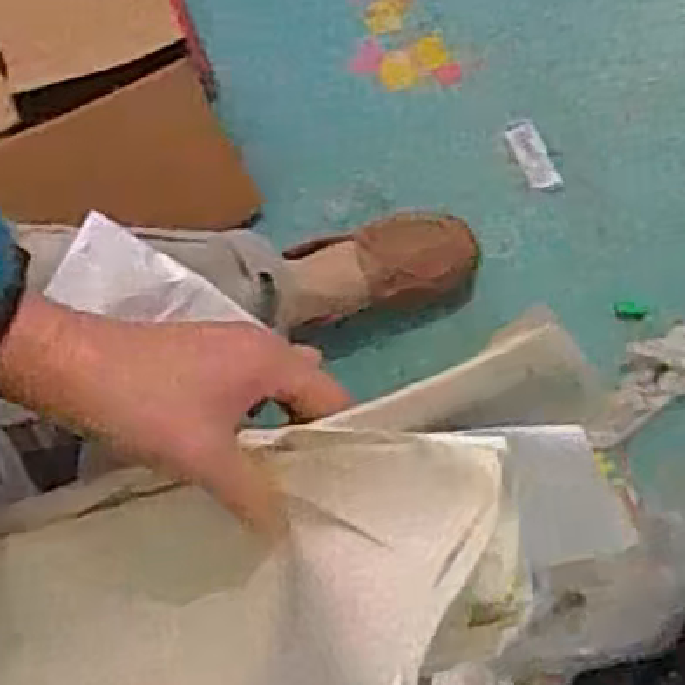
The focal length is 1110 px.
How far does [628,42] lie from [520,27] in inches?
4.52

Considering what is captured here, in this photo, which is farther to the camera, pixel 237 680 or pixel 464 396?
pixel 237 680

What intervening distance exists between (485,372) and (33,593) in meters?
0.21

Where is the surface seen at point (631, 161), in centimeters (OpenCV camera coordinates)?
(29.1, -18.2, 108.4)

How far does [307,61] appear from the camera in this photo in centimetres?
118.6

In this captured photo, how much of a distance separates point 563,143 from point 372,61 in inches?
8.92

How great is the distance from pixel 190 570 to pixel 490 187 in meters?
0.73

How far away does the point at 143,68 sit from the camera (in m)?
1.06

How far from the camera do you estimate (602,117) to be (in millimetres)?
1092

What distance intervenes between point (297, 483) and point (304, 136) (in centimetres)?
78.5

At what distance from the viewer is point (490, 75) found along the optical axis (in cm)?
112.9

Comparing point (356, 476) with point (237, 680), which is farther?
point (237, 680)

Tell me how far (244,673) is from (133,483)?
0.10 m

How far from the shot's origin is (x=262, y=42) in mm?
1202

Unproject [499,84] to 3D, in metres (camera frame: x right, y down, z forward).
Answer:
(0.162, -0.268, 1.125)

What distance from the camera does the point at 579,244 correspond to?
1.10 metres

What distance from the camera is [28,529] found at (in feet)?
1.55

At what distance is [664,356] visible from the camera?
1.05 metres

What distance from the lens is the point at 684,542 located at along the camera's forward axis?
99.7 cm

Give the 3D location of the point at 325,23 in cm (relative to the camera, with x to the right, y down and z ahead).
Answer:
(-2.0, -34.4, 117.7)
